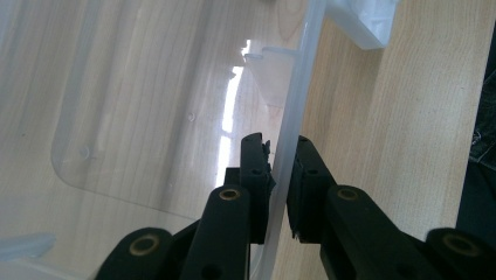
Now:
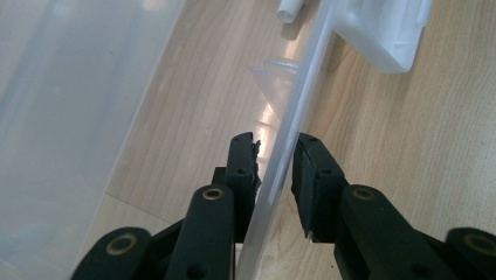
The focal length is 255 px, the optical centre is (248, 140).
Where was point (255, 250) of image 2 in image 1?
moved
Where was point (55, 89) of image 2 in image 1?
out of view
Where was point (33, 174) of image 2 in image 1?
out of view
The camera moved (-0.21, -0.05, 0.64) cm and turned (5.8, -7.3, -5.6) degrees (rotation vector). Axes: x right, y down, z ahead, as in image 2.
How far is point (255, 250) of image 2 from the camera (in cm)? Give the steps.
Match in image 1: it moved, so can't triangulate
Depth ≈ 7.9 cm
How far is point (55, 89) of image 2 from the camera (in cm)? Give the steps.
Match in image 1: out of view, so can't triangulate
Depth ≈ 23.0 cm
